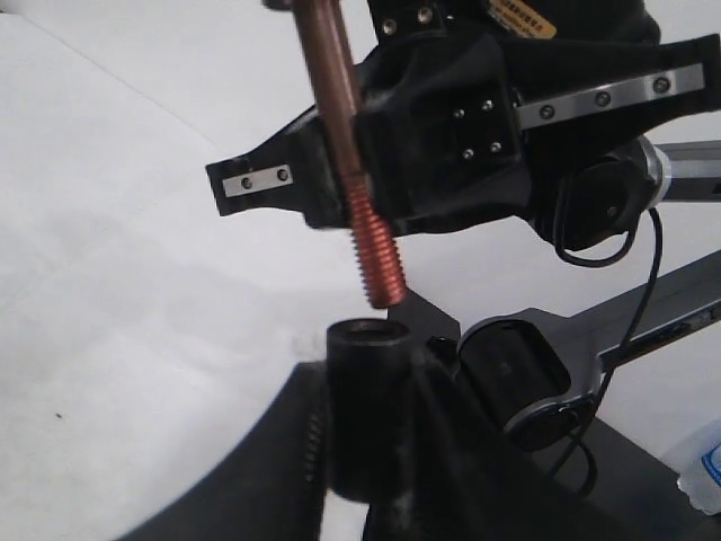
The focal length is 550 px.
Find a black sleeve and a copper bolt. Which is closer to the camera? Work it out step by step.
Black sleeve: at (366, 384), depth ≈ 10.3 cm
Copper bolt: at (339, 135), depth ≈ 14.9 cm
Depths: 10.3 < 14.9
Answer: black sleeve
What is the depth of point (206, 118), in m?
0.695
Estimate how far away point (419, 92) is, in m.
0.154
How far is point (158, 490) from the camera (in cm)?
33.7
